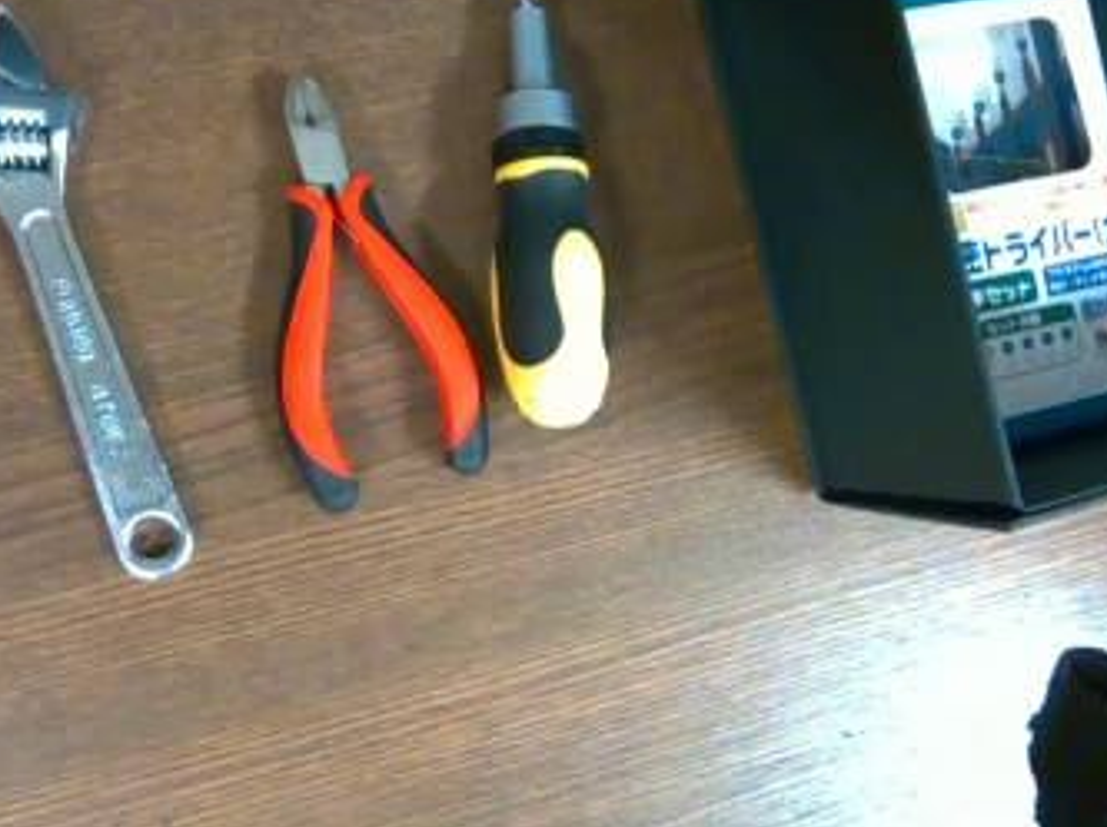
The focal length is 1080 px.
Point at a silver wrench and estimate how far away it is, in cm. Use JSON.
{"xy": [1, 124], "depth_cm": 25.9}
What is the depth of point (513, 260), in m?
0.272
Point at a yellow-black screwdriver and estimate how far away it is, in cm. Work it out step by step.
Pixel: (546, 264)
Endpoints: (499, 206), (585, 202)
Size in pixels = √((585 - 499)² + (206 - 202)²) = 86 px
True size ≈ 2.2 cm
Depth = focal length · true size / size in pixels = 1080 · 2.2 / 86 = 27.6 cm
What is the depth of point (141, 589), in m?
0.270
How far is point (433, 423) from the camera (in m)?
0.289
